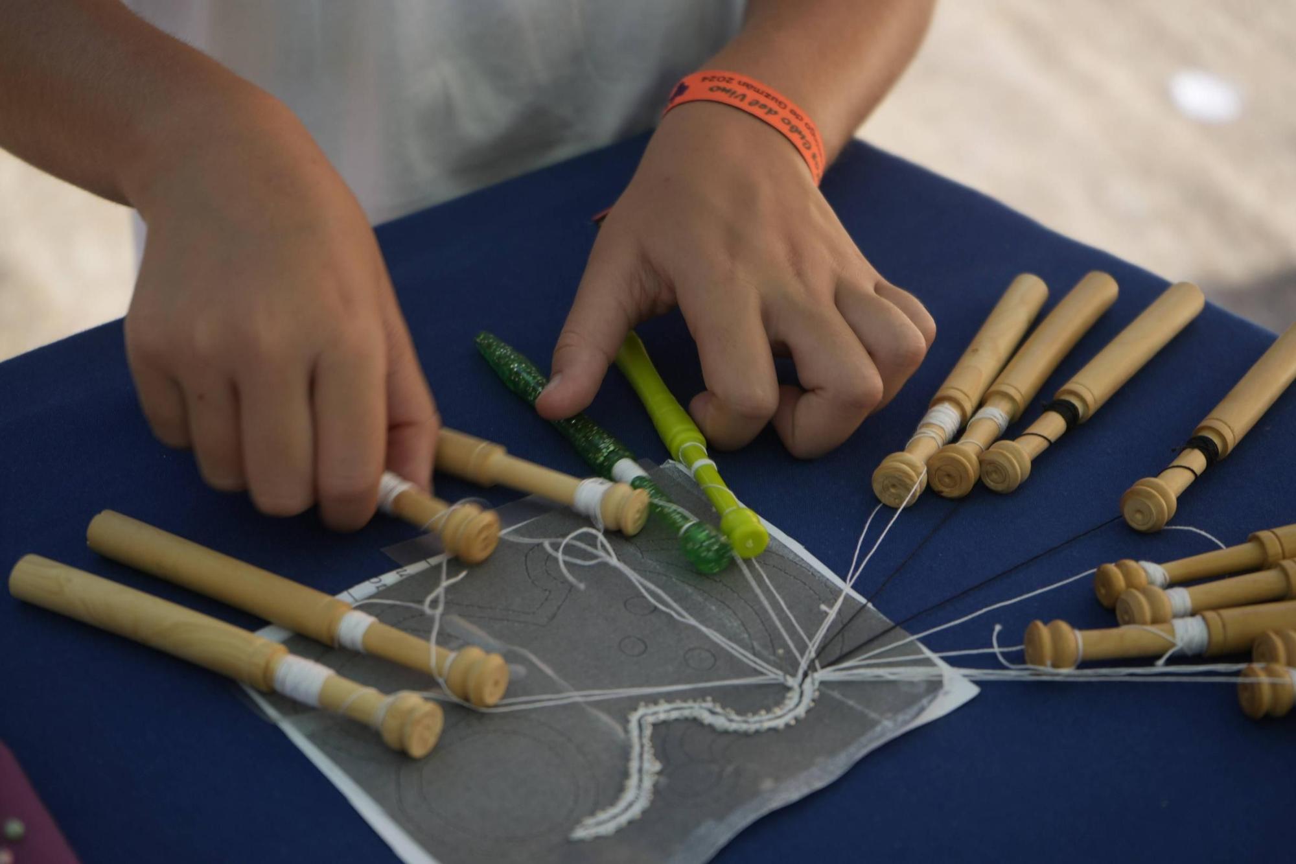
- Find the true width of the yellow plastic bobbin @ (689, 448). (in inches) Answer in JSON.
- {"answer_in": 0.3}
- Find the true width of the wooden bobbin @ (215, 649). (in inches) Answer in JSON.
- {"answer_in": 0.4}
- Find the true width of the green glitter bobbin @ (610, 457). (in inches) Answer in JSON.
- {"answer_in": 0.4}
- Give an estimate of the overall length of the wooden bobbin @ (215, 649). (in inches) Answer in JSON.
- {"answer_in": 4.0}
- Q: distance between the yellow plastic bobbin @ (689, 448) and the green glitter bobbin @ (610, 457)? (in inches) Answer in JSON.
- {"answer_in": 0.8}
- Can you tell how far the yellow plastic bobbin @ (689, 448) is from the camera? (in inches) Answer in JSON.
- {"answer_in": 18.4}
